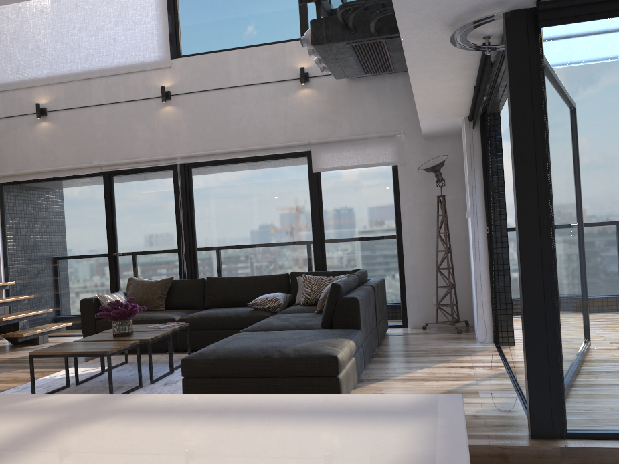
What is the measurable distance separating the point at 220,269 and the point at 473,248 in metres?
3.07

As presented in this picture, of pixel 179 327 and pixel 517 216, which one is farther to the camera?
pixel 179 327

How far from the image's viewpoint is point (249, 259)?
700 centimetres

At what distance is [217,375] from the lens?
141 inches

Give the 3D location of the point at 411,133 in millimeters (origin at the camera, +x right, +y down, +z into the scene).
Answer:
(1105, -1073, 6500)

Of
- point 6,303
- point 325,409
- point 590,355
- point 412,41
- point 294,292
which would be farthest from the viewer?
point 6,303

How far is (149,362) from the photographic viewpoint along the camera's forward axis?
447cm

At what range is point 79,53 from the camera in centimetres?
739

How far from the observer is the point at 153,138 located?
718 centimetres

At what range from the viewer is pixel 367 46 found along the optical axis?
14.8ft

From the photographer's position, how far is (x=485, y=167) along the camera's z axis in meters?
5.37

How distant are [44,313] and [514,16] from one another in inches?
262

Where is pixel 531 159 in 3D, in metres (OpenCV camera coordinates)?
(1.05, -0.34, 2.84)

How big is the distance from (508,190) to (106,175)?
38.2 meters

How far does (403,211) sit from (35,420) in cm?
565

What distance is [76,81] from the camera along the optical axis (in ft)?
24.3

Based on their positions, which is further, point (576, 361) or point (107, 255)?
point (107, 255)

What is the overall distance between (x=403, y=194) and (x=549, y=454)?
4051 mm

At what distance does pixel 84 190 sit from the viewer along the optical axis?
7.46 m

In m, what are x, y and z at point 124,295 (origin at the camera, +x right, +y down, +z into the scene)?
(-1.99, 0.69, 6.33)

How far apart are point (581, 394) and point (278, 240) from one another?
447 cm

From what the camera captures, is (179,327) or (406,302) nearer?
(179,327)

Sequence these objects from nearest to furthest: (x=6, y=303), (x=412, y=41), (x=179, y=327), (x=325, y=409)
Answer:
(x=325, y=409) → (x=412, y=41) → (x=179, y=327) → (x=6, y=303)
